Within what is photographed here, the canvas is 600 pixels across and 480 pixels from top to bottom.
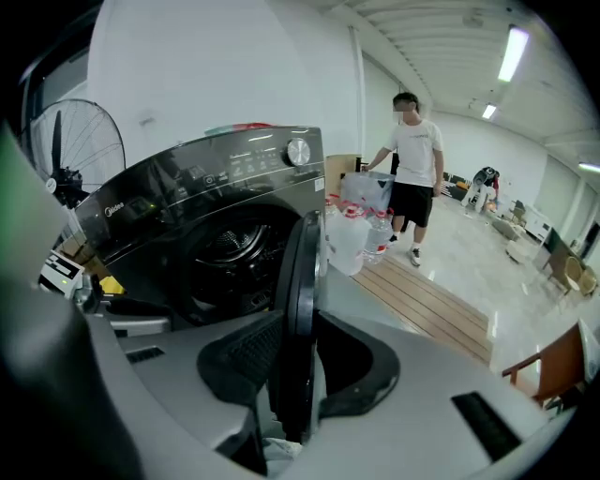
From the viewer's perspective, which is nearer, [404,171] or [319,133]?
[319,133]

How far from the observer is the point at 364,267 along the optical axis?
3.808 ft

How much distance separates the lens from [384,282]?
39.89 inches

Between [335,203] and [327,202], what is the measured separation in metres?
0.087

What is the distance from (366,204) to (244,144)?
129.8 centimetres

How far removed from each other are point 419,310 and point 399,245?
100.1 cm

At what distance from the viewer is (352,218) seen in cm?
87.1

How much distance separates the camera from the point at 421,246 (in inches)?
58.73

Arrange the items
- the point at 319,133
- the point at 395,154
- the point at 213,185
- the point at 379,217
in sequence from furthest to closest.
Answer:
the point at 395,154, the point at 379,217, the point at 319,133, the point at 213,185

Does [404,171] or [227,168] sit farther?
[404,171]

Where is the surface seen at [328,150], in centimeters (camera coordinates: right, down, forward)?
(27.6, -87.7, 122.2)

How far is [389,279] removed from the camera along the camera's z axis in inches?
41.02

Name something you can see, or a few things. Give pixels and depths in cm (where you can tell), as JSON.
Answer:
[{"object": "standing person", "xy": [412, 160], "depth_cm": 97.3}, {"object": "drum", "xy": [230, 248]}]

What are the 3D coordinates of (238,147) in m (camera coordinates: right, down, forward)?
(-0.113, -0.173, 0.223)

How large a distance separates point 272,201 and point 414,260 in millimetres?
1660

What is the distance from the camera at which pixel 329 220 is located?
981 mm

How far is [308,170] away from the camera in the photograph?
1.124ft

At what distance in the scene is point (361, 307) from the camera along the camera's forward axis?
0.819 metres
